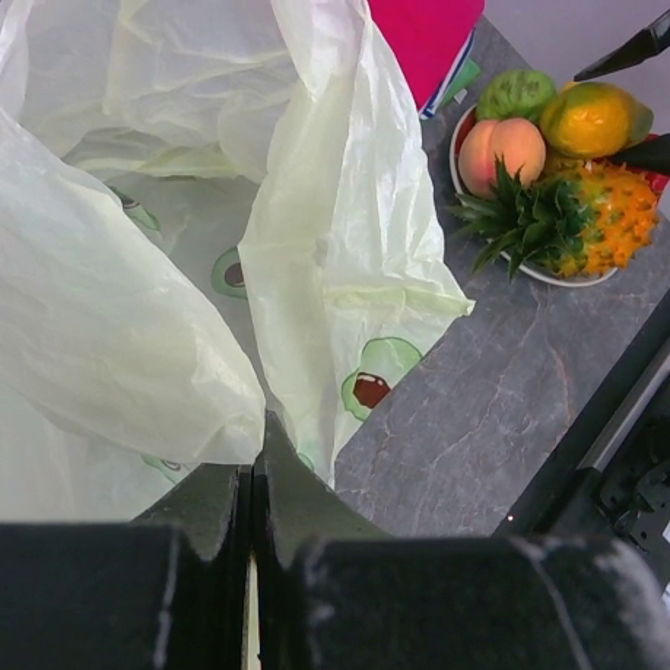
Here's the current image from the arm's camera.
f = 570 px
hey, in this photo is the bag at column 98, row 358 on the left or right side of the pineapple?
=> left
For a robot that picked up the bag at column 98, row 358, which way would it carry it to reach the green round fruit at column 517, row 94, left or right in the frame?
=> right
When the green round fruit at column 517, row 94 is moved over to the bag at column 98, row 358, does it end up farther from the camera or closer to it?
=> closer
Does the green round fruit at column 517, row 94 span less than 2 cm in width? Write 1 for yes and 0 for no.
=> 0
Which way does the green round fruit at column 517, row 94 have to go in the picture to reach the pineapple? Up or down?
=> down
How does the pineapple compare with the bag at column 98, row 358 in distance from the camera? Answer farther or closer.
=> farther
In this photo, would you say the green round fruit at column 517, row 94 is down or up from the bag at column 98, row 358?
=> up
